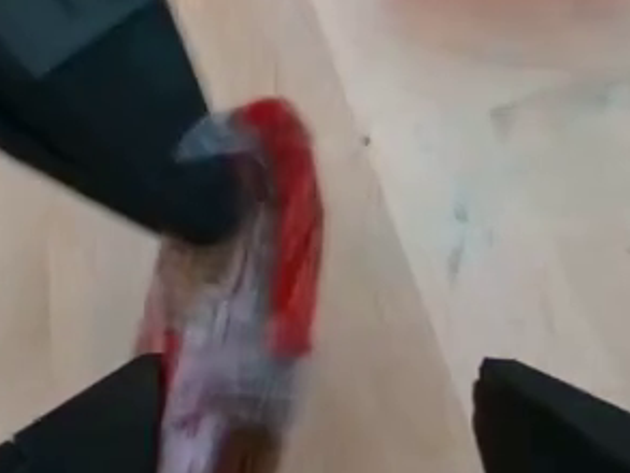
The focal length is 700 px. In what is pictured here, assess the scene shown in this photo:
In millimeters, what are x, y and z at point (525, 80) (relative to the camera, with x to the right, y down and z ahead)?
(79, -59, 273)

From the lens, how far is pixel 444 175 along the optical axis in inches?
10.28

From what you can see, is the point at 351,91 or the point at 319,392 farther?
the point at 351,91

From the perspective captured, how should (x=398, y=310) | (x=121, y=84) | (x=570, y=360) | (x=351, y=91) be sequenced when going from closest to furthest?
1. (x=121, y=84)
2. (x=570, y=360)
3. (x=398, y=310)
4. (x=351, y=91)

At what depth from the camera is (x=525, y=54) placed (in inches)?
10.99

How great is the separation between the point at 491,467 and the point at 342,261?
0.510 ft

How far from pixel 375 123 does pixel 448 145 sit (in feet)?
0.101

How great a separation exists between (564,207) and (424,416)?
8.6cm

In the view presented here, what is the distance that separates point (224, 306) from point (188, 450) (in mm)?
23

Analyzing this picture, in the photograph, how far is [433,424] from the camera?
21.8 cm

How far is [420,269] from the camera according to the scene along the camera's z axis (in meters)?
0.245

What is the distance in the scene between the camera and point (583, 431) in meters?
0.079

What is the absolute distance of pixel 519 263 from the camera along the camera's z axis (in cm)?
23.8

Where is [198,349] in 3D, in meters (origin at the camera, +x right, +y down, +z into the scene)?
(-0.019, 0.018, 0.109)

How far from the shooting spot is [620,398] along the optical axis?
0.211m

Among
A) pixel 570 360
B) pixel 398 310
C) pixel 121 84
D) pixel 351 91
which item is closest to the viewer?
pixel 121 84

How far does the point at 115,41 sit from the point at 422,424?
159mm

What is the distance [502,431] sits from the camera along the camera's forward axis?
9.6cm

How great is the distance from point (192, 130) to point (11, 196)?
0.230 m

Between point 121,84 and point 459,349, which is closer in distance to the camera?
point 121,84

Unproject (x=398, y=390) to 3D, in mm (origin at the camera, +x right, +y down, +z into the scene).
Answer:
(26, 50, 226)

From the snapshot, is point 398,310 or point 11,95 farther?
point 398,310

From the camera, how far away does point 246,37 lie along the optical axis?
320mm
